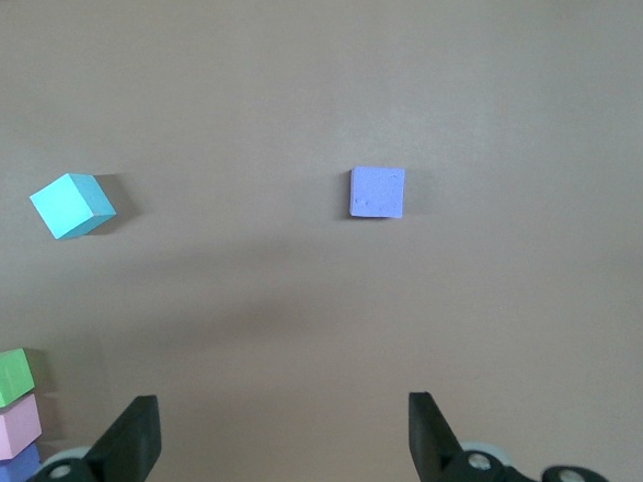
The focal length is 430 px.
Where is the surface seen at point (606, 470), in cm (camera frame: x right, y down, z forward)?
(40.8, 32.9, 60.8)

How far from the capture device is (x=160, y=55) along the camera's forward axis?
0.554 metres

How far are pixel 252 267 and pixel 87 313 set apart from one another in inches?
9.69

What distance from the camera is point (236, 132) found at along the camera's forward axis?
1.848 feet

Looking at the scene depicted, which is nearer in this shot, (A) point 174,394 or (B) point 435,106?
(B) point 435,106

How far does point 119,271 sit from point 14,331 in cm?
18.2

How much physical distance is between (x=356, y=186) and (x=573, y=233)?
0.310 meters

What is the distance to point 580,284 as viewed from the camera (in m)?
0.581

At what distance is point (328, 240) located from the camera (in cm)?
57.7

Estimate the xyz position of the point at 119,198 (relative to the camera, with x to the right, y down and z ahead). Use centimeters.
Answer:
(-27.5, -5.8, 57.2)

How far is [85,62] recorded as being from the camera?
556 mm

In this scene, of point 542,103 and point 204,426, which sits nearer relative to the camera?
point 542,103

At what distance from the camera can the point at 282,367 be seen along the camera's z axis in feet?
1.953

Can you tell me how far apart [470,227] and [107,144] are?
1.647ft

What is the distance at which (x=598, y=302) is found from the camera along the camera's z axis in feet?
1.915

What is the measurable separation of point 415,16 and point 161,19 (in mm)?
331

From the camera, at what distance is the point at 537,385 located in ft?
1.956

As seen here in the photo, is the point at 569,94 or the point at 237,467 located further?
the point at 237,467

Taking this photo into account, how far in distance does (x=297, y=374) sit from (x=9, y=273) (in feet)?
1.413

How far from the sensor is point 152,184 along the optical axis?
22.46 inches

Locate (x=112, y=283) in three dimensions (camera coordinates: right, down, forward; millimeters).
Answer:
(-293, 59, 584)
